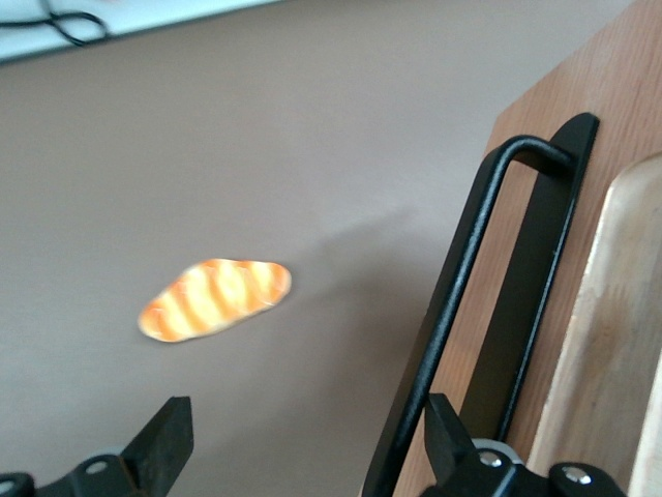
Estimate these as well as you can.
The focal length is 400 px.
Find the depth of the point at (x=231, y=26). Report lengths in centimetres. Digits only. 43.4
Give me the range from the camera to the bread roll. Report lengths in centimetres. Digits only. 37.3
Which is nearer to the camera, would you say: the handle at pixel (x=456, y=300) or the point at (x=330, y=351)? handle at pixel (x=456, y=300)
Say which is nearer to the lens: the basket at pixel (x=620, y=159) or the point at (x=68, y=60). no basket in view
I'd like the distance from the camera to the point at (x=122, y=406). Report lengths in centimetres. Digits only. 36.7
